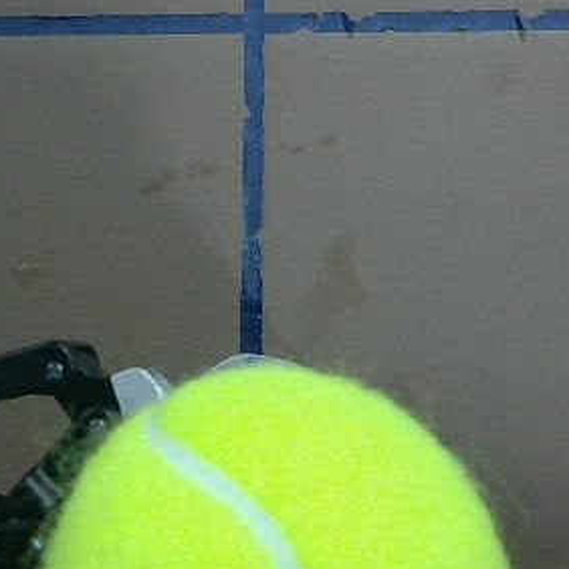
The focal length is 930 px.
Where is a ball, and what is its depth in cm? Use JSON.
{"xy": [275, 511], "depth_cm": 14.9}
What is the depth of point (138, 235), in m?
0.453
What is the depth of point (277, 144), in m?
0.451
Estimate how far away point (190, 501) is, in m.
0.147
